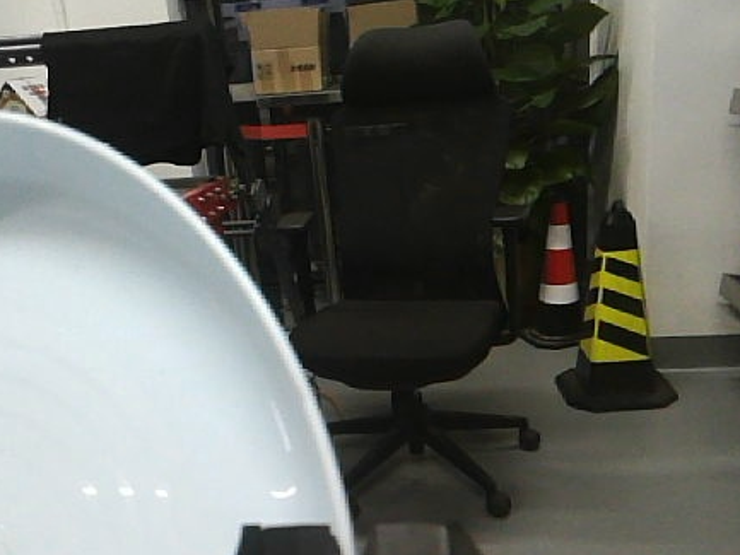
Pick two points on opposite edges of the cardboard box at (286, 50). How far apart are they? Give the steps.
Physical span ≈ 28.9 cm
Opposite edges: (284, 10), (289, 92)
Span in the image = √((289 − 284)² + (92 − 10)²) = 82 px
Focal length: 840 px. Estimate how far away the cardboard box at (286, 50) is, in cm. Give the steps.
Depth = focal length × physical span ÷ span in the image = 840 × 28.9 ÷ 82 = 296.0 cm
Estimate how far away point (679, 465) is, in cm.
217.4
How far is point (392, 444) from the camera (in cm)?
219.1
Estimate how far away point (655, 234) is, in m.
2.60
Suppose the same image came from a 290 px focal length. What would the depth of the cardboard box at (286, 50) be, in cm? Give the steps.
Depth = focal length × physical span ÷ span in the image = 290 × 28.9 ÷ 82 = 102.2 cm
